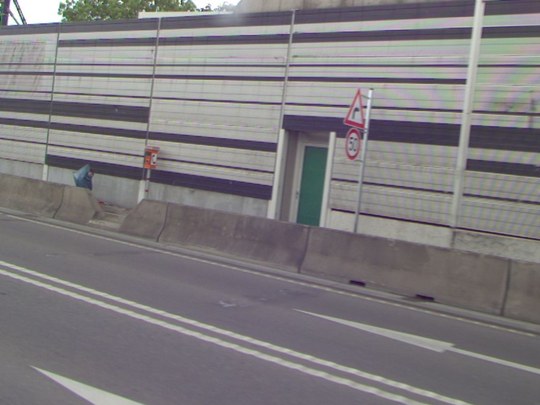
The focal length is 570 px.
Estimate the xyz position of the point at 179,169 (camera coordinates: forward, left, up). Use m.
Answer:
(13.96, 2.21, 0.79)

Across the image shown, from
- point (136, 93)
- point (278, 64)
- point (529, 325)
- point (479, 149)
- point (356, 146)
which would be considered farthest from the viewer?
point (136, 93)

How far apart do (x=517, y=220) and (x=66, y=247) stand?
7836mm

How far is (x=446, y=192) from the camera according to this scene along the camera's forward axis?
10.4 metres

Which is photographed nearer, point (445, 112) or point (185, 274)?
point (185, 274)

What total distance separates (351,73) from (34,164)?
10469mm

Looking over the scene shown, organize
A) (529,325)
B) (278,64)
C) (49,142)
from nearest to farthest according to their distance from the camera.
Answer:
1. (529,325)
2. (278,64)
3. (49,142)

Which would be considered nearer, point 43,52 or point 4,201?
point 4,201

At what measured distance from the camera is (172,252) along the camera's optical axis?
1113 centimetres

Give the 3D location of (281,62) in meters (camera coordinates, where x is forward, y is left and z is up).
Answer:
(12.39, -0.27, 2.95)

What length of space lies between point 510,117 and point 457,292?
321 centimetres

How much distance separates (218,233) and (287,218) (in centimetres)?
188

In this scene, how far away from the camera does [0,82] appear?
18133mm

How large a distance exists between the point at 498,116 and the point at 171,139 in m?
7.70

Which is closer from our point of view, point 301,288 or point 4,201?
point 301,288

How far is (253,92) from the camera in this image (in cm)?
1276

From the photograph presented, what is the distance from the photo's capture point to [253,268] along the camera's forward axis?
34.0 ft

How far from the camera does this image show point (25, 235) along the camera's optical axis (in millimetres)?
10836

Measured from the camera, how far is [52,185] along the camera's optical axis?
14519 millimetres

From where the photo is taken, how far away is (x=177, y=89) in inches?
552

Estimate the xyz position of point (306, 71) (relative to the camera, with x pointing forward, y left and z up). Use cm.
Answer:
(1203, -77, 268)

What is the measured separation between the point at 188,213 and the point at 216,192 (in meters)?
1.47

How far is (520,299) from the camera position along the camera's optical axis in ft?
27.5
